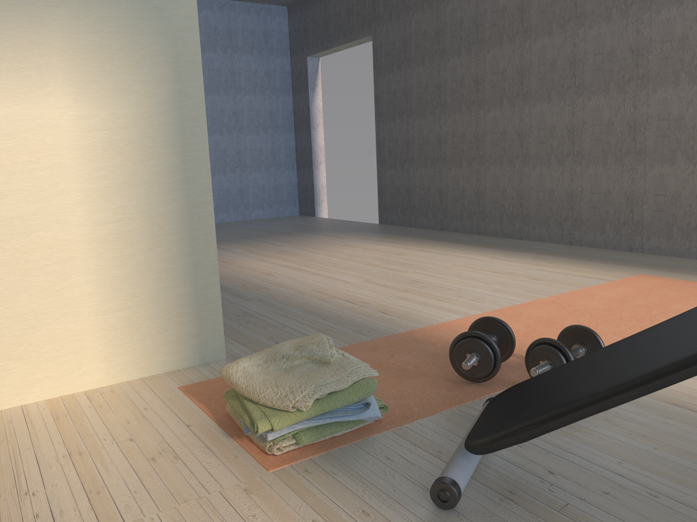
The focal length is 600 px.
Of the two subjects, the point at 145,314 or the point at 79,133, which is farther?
the point at 145,314

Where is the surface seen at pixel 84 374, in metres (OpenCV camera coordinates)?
(-0.92, 0.39, 2.09)

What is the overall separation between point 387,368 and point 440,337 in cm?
42

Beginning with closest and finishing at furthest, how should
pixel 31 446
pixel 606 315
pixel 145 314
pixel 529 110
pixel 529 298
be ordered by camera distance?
1. pixel 31 446
2. pixel 145 314
3. pixel 606 315
4. pixel 529 298
5. pixel 529 110

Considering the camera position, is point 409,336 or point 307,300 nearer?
point 409,336

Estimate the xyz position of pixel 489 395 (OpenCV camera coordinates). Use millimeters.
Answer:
(442, 425, 1897)

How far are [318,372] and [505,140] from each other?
13.0ft

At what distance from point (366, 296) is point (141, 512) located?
6.90 ft

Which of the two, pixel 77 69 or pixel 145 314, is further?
pixel 145 314

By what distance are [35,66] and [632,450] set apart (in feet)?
6.74

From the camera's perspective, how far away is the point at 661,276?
3.50 m

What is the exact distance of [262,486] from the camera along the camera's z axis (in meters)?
1.43

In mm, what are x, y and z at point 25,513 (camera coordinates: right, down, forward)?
(-728, 570, 1360)

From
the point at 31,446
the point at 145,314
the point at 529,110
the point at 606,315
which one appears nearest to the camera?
the point at 31,446

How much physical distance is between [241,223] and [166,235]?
17.8 feet

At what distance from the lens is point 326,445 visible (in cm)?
161

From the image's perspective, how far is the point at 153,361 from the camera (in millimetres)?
2217

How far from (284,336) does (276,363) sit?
867 millimetres

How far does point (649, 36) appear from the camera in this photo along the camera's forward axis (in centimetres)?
402

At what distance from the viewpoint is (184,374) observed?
7.28 ft

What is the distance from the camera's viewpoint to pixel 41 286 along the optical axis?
78.2 inches

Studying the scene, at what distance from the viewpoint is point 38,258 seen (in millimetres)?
1970

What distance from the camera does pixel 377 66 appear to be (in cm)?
652
